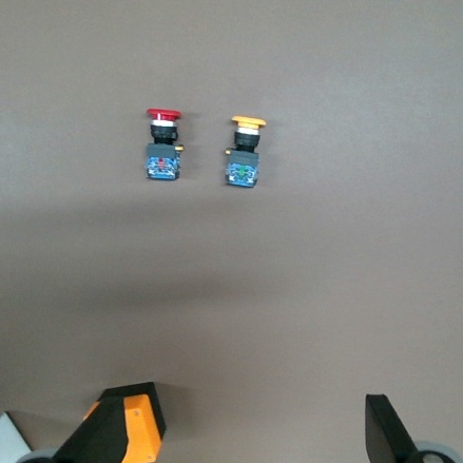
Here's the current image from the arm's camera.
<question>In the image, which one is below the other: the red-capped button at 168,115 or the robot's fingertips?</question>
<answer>the robot's fingertips</answer>
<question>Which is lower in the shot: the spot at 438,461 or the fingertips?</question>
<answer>the spot at 438,461</answer>
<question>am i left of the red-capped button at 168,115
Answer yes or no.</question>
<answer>no</answer>
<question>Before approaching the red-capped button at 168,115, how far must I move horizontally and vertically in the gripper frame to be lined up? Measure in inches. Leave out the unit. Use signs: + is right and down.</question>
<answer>[-4.0, -7.0]</answer>
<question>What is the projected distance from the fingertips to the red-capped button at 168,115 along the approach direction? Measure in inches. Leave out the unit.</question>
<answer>12.1</answer>
